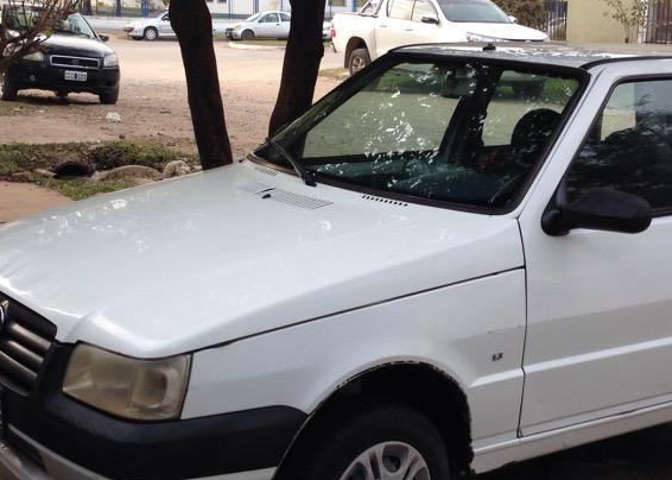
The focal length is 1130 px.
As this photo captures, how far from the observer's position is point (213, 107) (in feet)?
21.0

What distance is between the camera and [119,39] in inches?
1687

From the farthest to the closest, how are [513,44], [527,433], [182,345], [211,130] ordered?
[211,130] > [513,44] > [527,433] > [182,345]

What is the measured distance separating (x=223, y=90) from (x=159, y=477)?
1879cm

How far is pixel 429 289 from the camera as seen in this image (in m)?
3.43

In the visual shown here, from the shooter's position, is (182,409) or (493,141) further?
(493,141)

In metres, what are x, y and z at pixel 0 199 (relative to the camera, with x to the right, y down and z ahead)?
(-2.75, -0.34, 9.33)

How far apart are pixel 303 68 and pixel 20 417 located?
135 inches

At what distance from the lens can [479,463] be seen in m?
3.70

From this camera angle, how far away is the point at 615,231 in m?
3.69

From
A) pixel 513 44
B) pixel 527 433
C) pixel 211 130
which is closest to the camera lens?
pixel 527 433

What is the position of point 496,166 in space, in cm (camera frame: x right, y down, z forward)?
(57, -26, 399)

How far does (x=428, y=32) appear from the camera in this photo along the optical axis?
794 inches

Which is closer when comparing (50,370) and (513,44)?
(50,370)

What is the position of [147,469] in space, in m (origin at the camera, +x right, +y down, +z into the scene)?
(-0.50, 0.61, 3.03)

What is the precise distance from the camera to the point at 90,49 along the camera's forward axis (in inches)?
704

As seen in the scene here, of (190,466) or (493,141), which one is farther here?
(493,141)

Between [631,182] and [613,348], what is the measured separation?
0.61 m

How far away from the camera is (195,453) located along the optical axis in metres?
3.06

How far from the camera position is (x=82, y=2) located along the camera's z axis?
46.4 feet

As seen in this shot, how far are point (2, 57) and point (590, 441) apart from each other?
920 cm

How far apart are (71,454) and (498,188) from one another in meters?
1.66

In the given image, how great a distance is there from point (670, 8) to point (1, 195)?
15.8 metres
